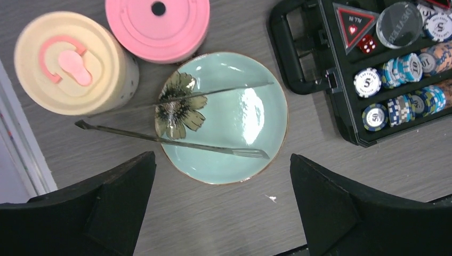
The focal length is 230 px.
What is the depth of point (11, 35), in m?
0.332
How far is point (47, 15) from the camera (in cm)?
25.4
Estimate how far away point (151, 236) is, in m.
0.380
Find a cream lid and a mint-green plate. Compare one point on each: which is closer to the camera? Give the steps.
Cream lid: at (69, 61), depth ≈ 25.7 cm
Mint-green plate: at (240, 118), depth ≈ 35.4 cm
Compare the depths: 25.7 < 35.4
Answer: cream lid
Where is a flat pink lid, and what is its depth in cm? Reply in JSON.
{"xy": [156, 24], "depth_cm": 27.5}
